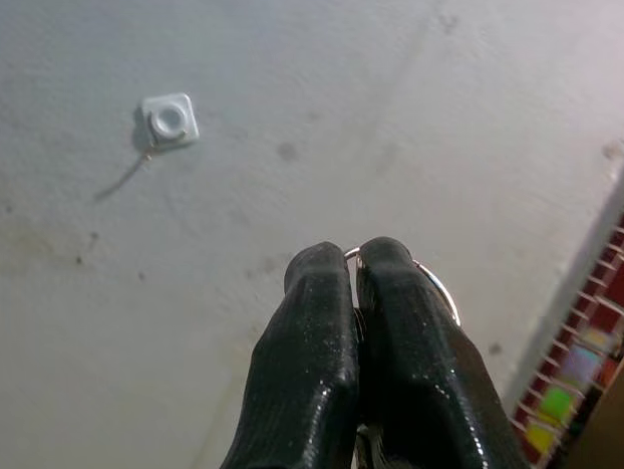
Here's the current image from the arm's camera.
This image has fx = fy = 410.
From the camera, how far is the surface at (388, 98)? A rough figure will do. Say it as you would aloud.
forty-two centimetres
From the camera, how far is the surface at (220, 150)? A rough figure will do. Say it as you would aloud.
thirty-nine centimetres
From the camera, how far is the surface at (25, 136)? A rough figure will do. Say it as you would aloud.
thirty-five centimetres
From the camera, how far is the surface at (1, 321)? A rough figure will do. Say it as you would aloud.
thirty-six centimetres
